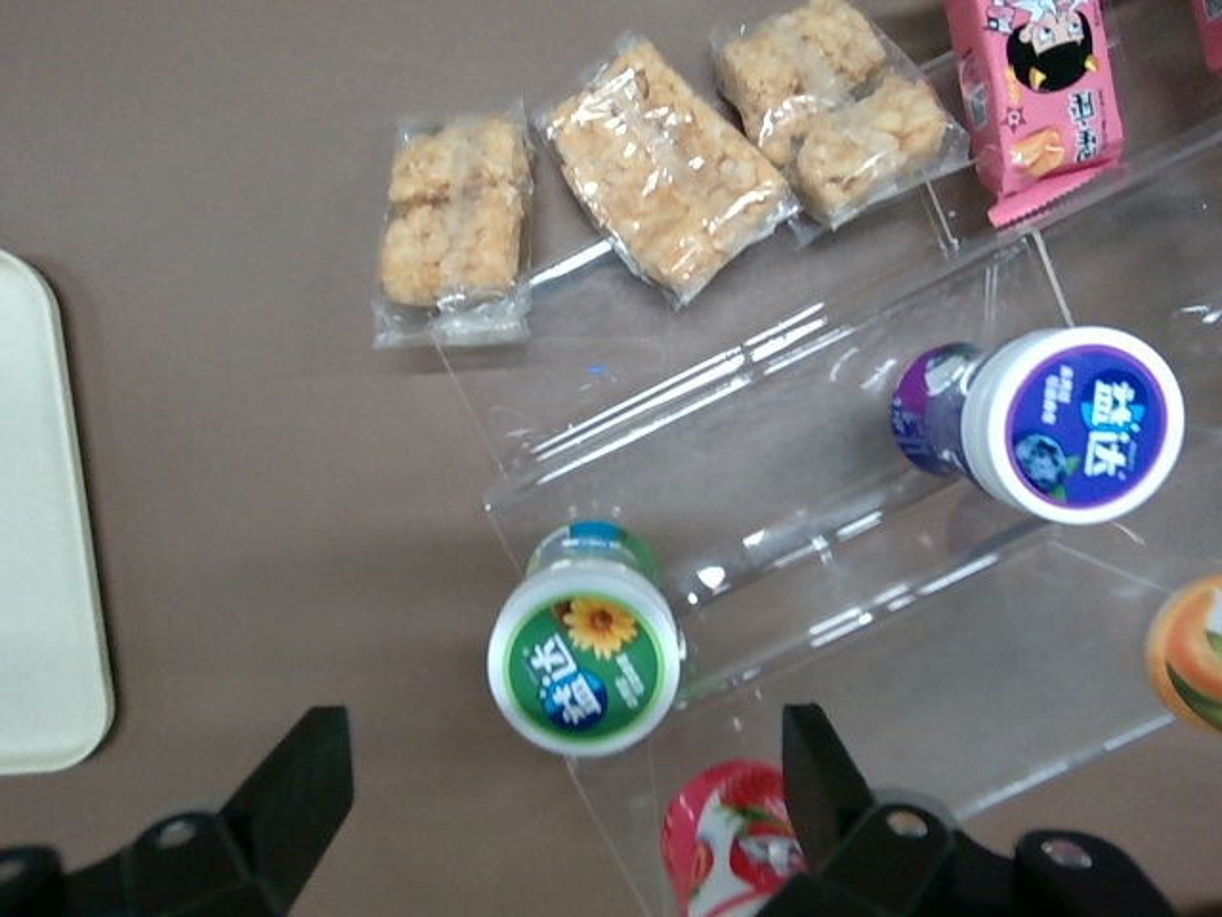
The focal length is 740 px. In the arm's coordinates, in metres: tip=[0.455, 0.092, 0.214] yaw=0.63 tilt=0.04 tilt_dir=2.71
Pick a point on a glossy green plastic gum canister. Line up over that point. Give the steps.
Glossy green plastic gum canister: pixel (585, 660)
Where the gripper would land: (588, 635)
Error right in the image ≈ -0.001 m
Error up in the image ≈ -0.007 m
Image right, in the arm's axes = (cos(yaw), sin(yaw)) = (cos(0.63), sin(0.63)) = (0.808, 0.589)
Image up, in the arm's axes = (-sin(yaw), cos(yaw)) = (-0.589, 0.808)
Move = error right × image right + error up × image up = -0.001 × (0.808, 0.589) + (-0.007) × (-0.589, 0.808) = (0.003, -0.006) m
New position = tip + move = (0.455, 0.092) + (0.003, -0.006) = (0.458, 0.086) m
Distance to move = √(0.003² + (-0.006)²) = 0.007 m
Already lined up (within 0.02 m)? 0.007 < 0.02, so yes
